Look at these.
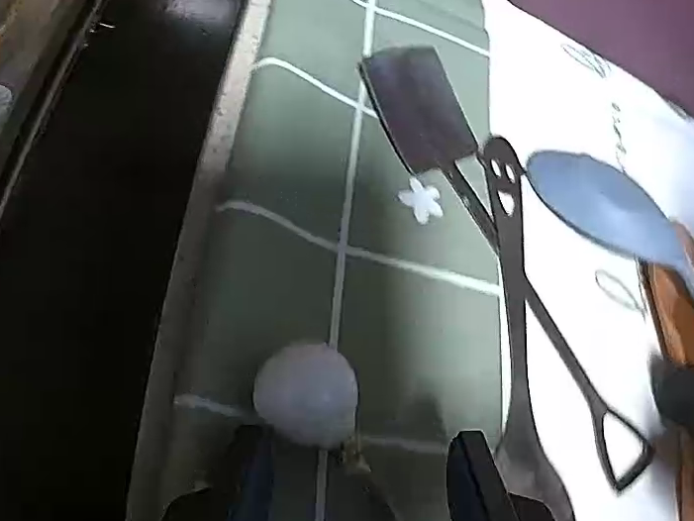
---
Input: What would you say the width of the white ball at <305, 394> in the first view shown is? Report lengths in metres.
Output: Maybe 0.022 metres.
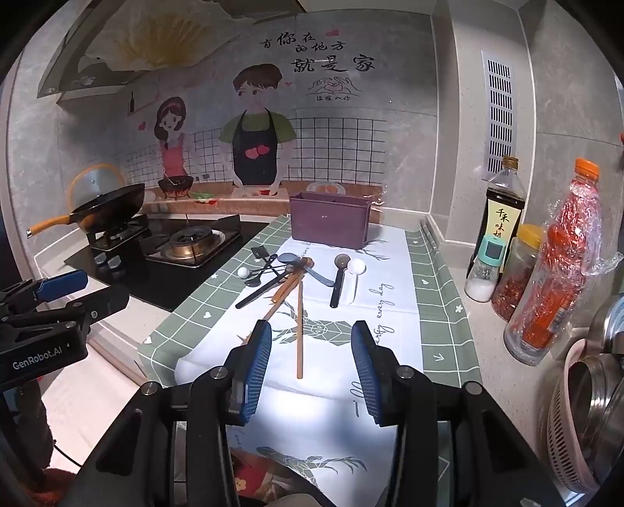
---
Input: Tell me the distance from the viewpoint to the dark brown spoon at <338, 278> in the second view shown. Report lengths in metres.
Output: About 0.435 metres from the camera.
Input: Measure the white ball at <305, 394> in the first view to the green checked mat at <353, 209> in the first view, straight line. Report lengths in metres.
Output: About 0.057 metres.
